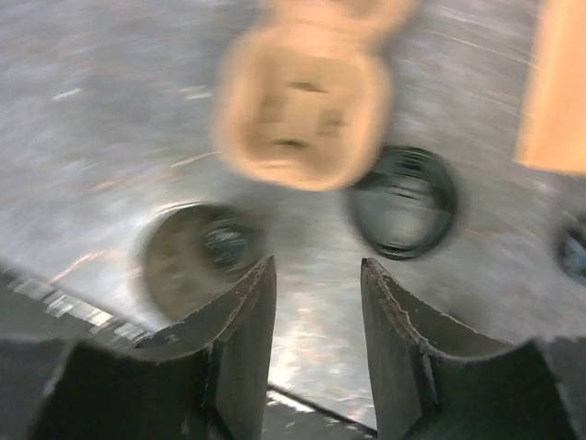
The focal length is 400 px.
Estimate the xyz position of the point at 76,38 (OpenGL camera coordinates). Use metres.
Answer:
(-0.179, 0.151, -0.340)

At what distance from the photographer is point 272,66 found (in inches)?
11.12

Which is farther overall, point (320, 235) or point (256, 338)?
point (320, 235)

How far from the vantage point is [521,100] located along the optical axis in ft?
1.104

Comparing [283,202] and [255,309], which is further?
[283,202]

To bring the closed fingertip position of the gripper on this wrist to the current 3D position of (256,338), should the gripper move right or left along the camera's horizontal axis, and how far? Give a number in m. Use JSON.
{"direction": "left", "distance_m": 0.019}

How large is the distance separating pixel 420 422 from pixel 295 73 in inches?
10.83

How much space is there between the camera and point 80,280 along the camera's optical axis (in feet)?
1.194

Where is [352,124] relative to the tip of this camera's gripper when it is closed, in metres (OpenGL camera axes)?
(0.032, 0.084, -0.127)

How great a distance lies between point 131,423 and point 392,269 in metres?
0.331

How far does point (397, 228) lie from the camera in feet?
1.097

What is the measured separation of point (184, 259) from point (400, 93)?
0.240 m

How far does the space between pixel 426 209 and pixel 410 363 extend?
0.279 metres

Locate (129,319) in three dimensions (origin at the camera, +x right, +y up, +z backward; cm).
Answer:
(-14.6, -9.0, -36.7)

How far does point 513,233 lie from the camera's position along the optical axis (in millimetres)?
350

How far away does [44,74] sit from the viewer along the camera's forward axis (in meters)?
0.344

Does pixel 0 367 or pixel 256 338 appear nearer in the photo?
pixel 0 367

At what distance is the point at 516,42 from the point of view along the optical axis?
33.1 centimetres

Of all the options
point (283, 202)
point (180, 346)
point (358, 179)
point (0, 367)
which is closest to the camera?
point (0, 367)

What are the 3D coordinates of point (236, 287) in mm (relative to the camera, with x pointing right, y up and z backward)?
(-15, -19, -112)

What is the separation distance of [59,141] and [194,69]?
0.428ft

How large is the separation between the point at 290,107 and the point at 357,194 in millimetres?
88

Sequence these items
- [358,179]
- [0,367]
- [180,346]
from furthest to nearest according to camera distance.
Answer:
1. [358,179]
2. [180,346]
3. [0,367]

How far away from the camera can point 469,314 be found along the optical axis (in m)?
0.360

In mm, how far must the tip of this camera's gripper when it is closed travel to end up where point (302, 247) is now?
207

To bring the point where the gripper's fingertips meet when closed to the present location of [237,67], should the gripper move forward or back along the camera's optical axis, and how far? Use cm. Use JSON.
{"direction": "forward", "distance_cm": 11.5}

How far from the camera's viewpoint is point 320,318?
0.363 m
